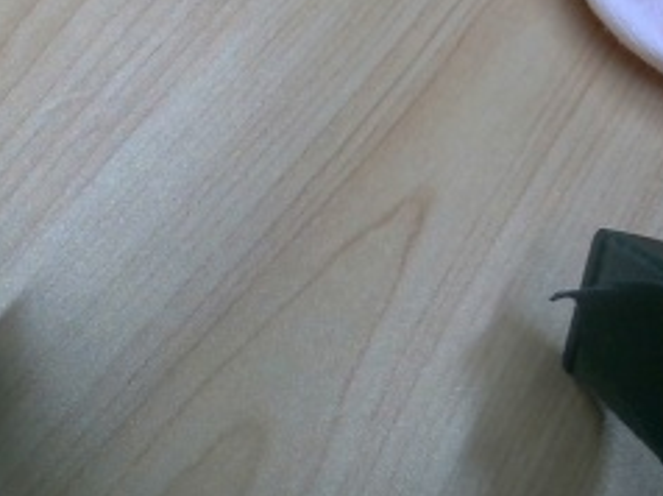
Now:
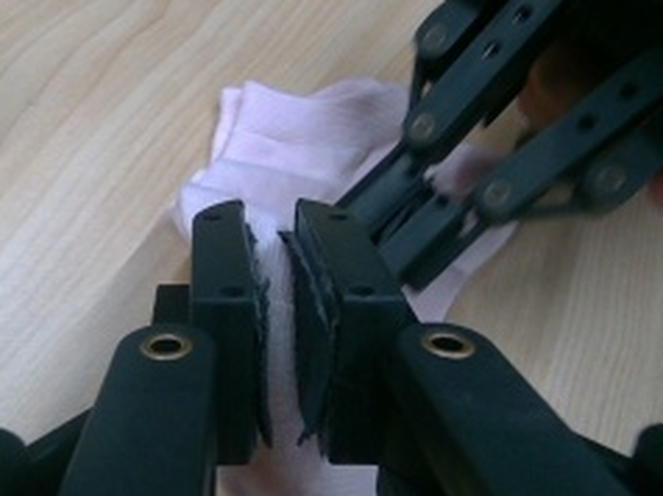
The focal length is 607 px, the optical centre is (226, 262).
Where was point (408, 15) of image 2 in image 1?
out of view
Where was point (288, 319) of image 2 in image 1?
moved
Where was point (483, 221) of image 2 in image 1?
out of view
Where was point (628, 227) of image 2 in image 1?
out of view
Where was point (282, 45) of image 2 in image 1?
out of view
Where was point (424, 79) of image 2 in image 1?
out of view
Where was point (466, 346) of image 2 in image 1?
on the gripper
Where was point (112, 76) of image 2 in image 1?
out of view
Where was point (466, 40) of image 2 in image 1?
out of view
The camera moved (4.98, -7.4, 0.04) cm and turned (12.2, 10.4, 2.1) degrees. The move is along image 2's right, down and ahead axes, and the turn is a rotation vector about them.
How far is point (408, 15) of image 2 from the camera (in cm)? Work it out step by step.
In image 1: out of view, so can't triangulate
Depth ≈ 27.7 cm
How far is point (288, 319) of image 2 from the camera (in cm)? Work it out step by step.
In image 1: it moved, so can't triangulate
Depth ≈ 9.9 cm
